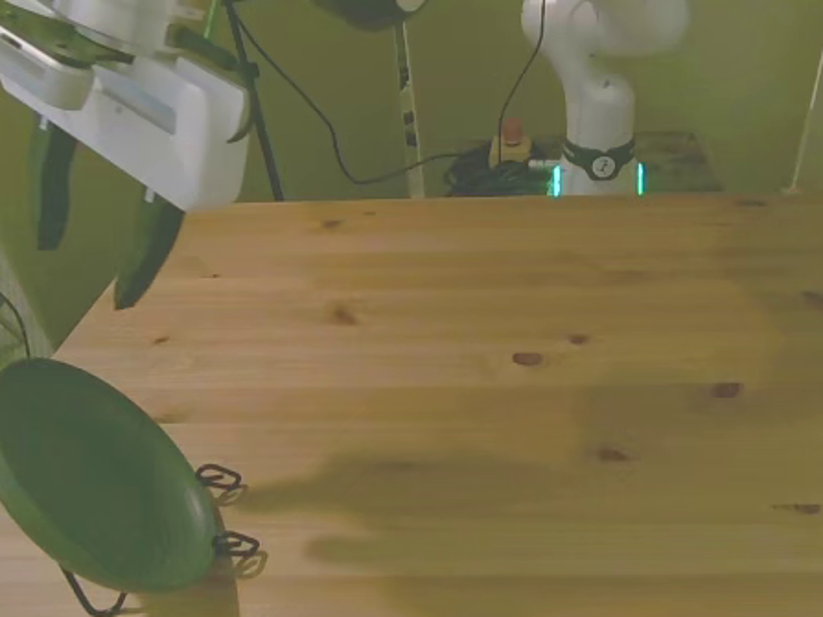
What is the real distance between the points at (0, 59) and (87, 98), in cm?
8.7
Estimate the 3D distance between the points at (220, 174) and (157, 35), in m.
0.084
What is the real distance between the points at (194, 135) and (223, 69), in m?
0.041
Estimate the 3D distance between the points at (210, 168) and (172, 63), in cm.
6.3
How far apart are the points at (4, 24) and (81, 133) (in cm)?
9.2
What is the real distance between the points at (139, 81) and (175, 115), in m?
0.035
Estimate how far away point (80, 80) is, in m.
0.438
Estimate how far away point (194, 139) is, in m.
0.400
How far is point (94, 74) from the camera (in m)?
0.435
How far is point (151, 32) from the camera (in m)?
0.402
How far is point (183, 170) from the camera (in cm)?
40.8
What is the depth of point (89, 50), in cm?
41.1
